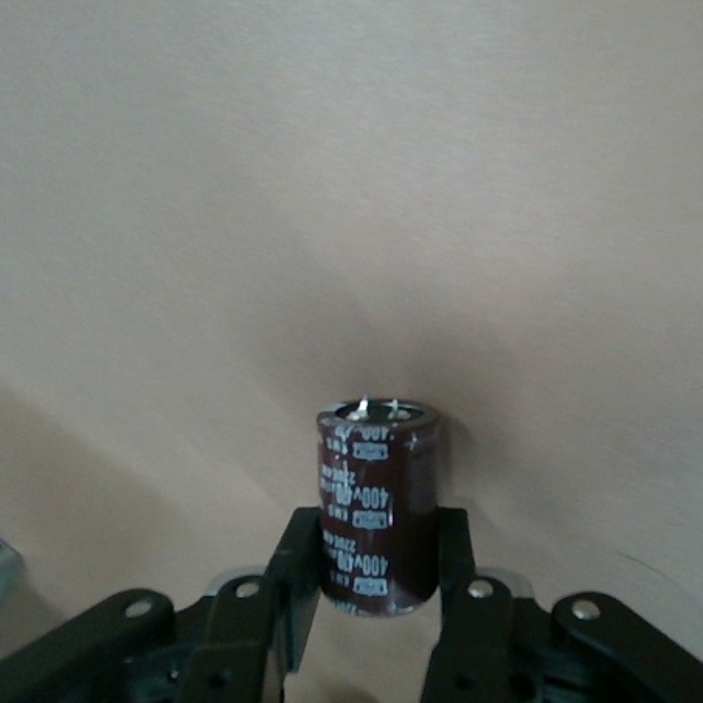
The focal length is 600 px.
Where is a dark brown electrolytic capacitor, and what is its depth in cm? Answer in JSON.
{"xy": [377, 443], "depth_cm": 13.4}
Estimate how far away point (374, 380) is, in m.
0.171
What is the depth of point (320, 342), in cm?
17.1
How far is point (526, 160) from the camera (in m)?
0.158
